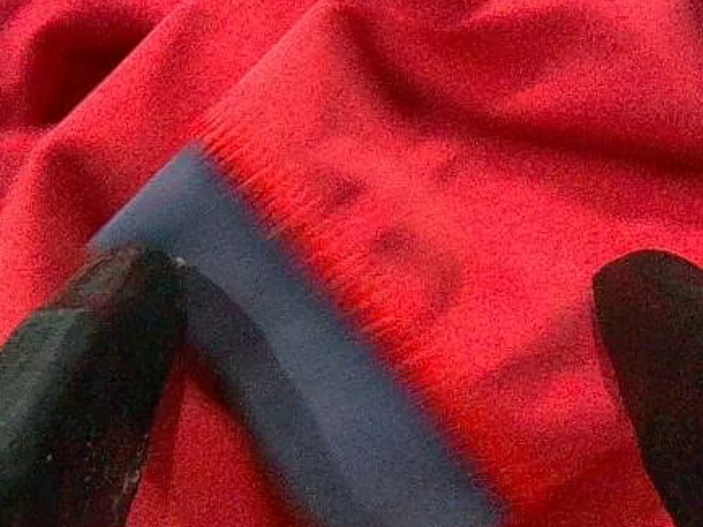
point (387, 107) depth (from camera): 0.108 metres.
point (136, 326) depth: 0.080 metres.
farther target (point (444, 380), point (78, 440)): Point (444, 380).
point (694, 33) z-depth: 0.102 metres.
point (183, 302) depth from viewpoint: 0.097 metres.
